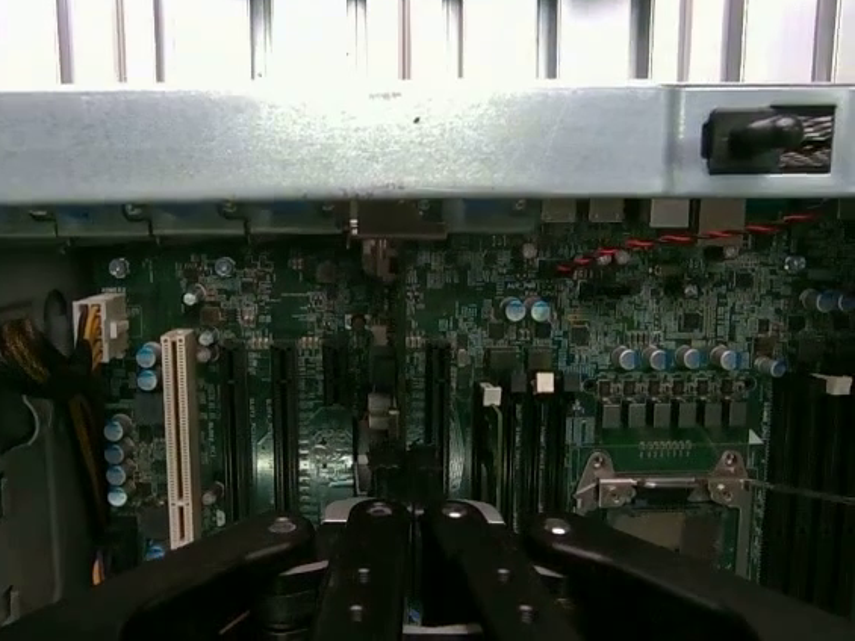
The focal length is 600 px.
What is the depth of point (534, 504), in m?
0.24
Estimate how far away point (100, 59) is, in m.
0.24
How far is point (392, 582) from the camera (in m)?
0.08
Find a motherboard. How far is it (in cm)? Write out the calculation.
Pixel: (587, 362)
Edge pixels: (108, 390), (775, 390)
Apparent size = 775 − 108 = 667 px
Physical size ≈ 27.4 cm
Depth = focal length × physical size / apparent size = 600 × 27.4 / 667 = 24.6 cm
